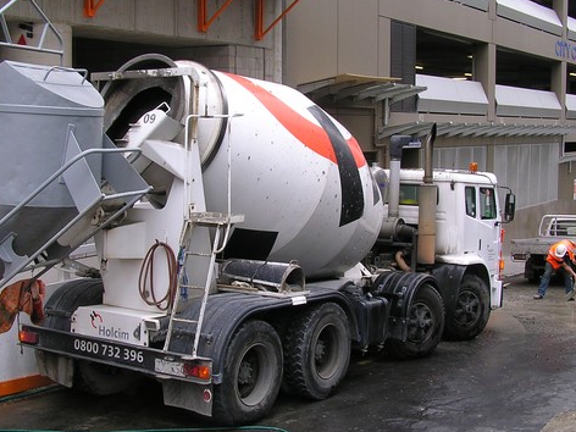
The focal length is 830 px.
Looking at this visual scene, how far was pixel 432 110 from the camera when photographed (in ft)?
76.9

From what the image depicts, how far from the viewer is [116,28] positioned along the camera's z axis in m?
13.4

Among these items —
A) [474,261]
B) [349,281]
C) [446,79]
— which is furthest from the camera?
[446,79]

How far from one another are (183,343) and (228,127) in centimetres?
220

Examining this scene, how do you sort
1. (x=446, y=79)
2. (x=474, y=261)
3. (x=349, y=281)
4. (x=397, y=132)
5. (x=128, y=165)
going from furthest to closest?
(x=446, y=79), (x=397, y=132), (x=474, y=261), (x=349, y=281), (x=128, y=165)

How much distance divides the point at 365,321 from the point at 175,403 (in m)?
2.94

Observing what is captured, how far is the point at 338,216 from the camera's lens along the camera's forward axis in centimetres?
979

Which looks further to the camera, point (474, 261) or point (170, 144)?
point (474, 261)

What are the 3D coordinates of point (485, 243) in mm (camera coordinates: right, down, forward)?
(3162, 441, 13298)

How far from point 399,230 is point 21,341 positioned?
5841mm

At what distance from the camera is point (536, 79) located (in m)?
41.0

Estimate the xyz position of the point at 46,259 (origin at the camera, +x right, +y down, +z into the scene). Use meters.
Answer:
(-2.18, 0.39, 7.52)

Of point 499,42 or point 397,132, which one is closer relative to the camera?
point 397,132

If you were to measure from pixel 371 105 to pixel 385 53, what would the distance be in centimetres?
163

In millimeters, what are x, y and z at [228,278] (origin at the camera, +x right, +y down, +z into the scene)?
(-618, 657, 8684)

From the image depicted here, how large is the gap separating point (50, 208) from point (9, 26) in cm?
645

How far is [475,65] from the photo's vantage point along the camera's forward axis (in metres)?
27.7

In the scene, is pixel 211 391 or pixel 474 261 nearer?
pixel 211 391

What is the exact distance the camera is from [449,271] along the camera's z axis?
12.4 metres

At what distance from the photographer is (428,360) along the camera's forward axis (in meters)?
11.4

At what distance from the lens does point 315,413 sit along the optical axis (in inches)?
341

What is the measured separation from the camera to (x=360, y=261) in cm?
1115

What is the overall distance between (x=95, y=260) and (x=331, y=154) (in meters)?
3.02
